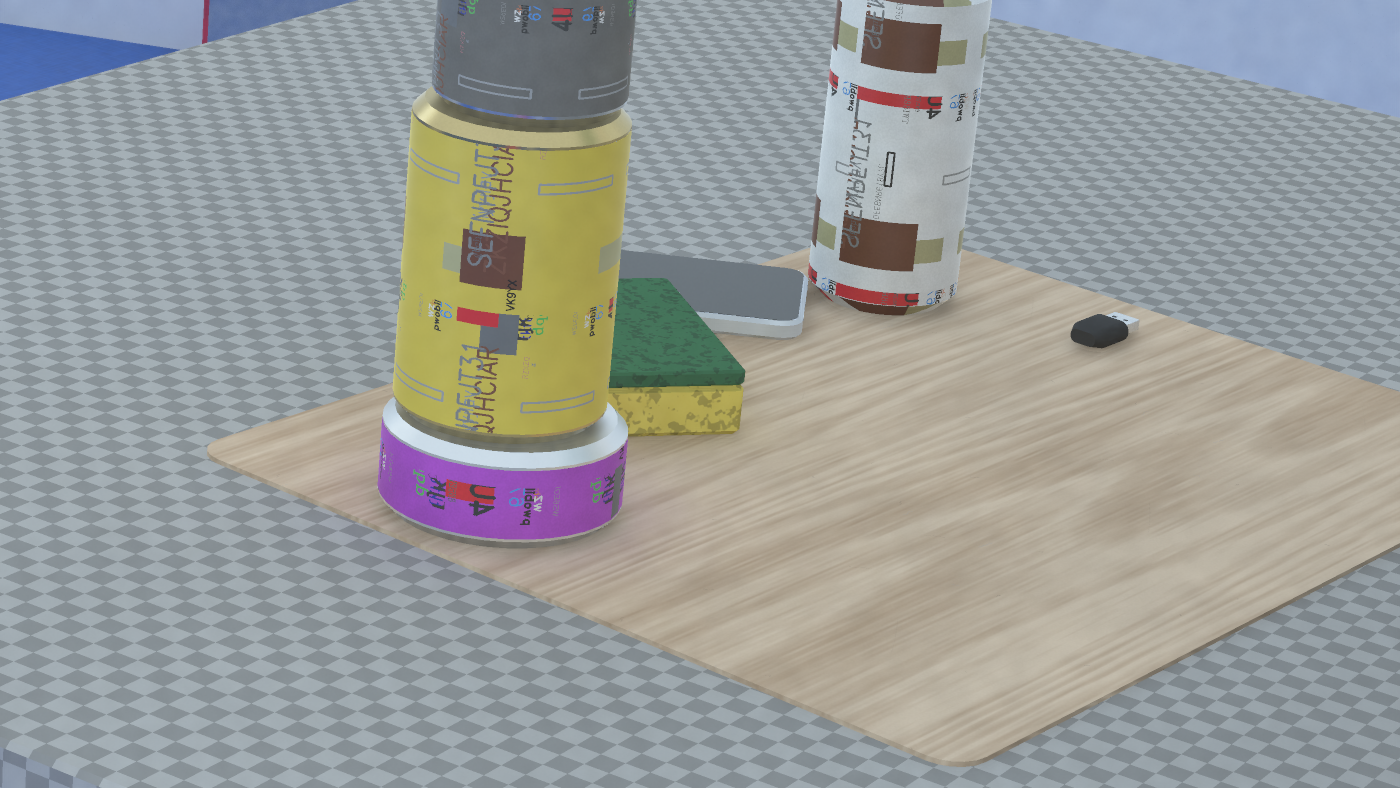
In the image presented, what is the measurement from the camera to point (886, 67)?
5.037 feet

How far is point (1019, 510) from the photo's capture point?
1391 mm

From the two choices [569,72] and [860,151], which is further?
[860,151]

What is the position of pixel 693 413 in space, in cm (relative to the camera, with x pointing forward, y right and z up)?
(142.6, -0.2, -0.7)

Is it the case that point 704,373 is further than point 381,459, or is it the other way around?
point 704,373

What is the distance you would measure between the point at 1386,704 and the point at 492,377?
1.028ft

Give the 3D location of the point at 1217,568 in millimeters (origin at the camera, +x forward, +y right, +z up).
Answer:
(1357, 181, -61)

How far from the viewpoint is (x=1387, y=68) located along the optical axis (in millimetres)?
4186

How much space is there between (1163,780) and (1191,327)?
429mm

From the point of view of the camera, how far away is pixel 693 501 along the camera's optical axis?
1.371m

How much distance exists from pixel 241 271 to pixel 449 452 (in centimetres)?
28.2

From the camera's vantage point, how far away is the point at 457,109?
1.285 metres

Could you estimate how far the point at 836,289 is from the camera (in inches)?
61.97

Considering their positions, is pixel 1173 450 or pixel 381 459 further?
pixel 1173 450

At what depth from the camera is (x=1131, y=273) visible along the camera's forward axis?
1.662 metres

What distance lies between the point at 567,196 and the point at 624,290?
0.219 m

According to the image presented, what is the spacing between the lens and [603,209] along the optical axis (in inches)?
50.88
